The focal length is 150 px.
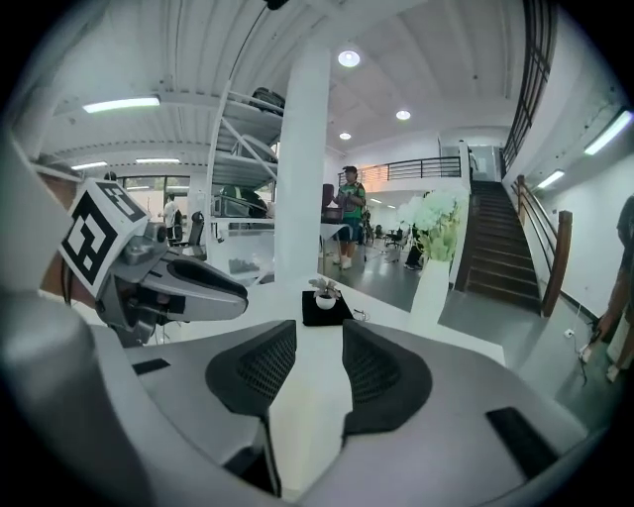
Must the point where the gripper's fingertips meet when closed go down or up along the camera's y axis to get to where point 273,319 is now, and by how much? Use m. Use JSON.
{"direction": "down", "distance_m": 0.142}

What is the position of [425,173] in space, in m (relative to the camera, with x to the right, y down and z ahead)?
(3.720, -2.607, 4.240)

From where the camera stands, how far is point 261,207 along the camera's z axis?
42.39 inches

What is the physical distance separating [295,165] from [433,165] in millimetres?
5692

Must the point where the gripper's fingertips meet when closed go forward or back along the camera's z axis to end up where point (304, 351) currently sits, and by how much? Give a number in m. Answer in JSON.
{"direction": "forward", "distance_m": 0.177}

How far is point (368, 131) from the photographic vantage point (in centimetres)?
487.0

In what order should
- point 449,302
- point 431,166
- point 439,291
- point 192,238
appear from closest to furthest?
point 439,291 → point 449,302 → point 192,238 → point 431,166

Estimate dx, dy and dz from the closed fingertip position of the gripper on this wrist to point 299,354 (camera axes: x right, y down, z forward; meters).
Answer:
(-0.031, 0.167, 0.166)

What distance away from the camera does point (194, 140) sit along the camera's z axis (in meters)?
2.488

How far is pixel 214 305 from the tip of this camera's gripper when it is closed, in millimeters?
93

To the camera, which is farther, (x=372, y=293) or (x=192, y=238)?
(x=192, y=238)

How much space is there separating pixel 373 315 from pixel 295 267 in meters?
0.655

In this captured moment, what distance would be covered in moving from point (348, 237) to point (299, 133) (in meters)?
1.417

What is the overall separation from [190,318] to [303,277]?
60.4 cm

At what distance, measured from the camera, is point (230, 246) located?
3.430ft

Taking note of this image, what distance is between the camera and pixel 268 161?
1.083 m

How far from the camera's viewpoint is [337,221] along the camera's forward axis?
1.766 metres

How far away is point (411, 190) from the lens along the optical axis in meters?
4.665

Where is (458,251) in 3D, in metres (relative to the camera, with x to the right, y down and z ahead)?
(1.820, 0.029, 1.535)

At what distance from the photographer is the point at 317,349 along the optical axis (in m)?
0.292

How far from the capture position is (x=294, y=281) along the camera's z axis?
2.145 feet

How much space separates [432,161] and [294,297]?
6201mm

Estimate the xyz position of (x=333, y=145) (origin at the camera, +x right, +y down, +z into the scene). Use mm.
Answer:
(710, -4873, 6210)

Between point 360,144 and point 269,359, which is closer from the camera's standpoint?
point 269,359

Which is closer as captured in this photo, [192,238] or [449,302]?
[449,302]

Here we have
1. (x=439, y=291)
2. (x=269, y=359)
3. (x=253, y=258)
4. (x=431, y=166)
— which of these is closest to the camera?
(x=269, y=359)

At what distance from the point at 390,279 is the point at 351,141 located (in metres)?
6.294
